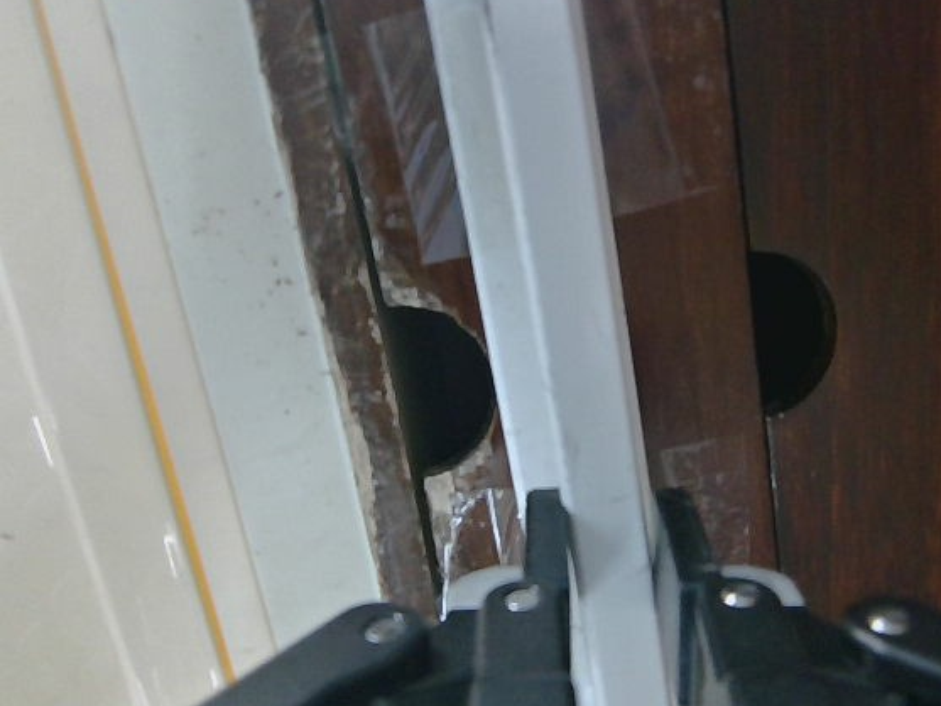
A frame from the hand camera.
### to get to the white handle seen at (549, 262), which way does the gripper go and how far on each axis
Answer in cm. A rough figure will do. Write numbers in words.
one centimetre left; five centimetres up; two centimetres back

